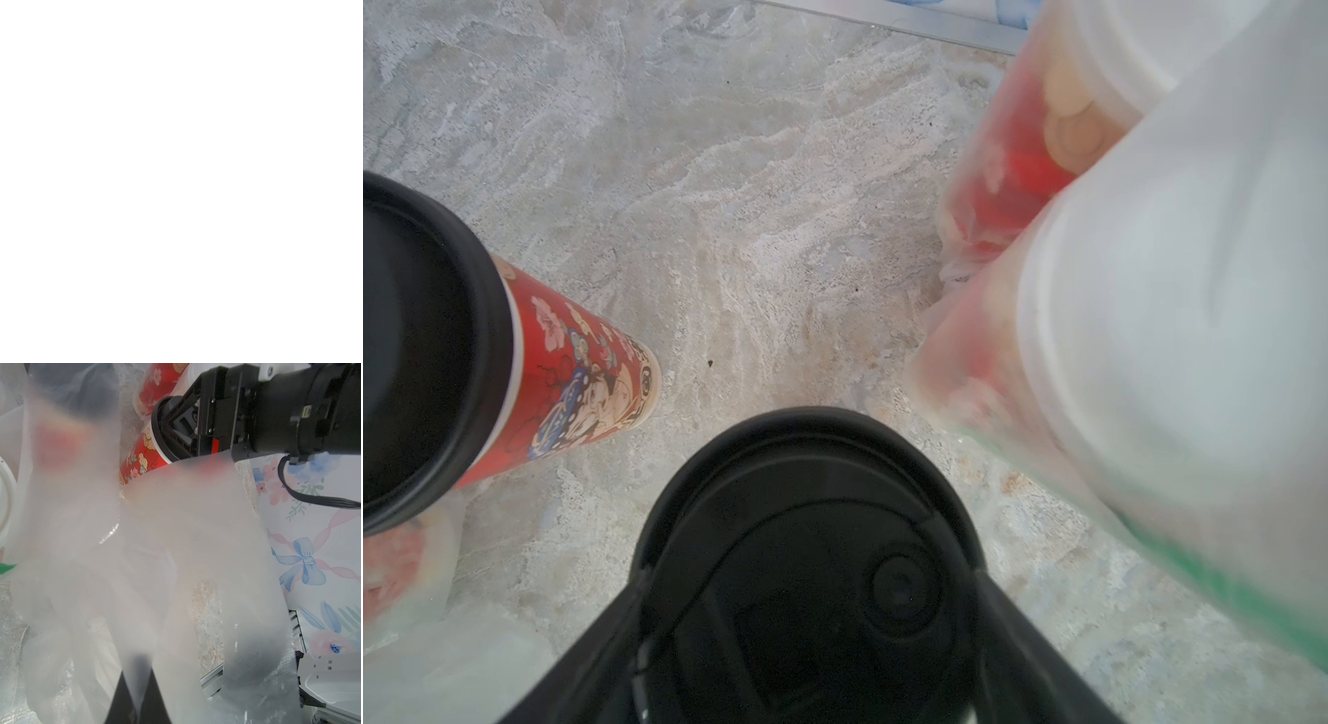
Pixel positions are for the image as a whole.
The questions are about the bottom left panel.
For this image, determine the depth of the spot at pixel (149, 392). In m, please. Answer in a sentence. The spot at pixel (149, 392) is at a depth of 0.412 m.
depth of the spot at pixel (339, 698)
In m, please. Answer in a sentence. The spot at pixel (339, 698) sits 0.410 m from the camera.
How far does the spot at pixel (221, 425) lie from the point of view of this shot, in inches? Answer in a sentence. Along the camera's viewing axis, the spot at pixel (221, 425) is 7.5 in out.
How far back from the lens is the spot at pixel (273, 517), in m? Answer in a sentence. The spot at pixel (273, 517) is at a depth of 0.791 m.
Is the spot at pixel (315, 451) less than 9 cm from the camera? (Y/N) N
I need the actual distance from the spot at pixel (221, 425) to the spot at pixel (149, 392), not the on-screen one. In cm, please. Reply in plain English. Straight-line distance, the spot at pixel (221, 425) to the spot at pixel (149, 392): 30.9 cm.
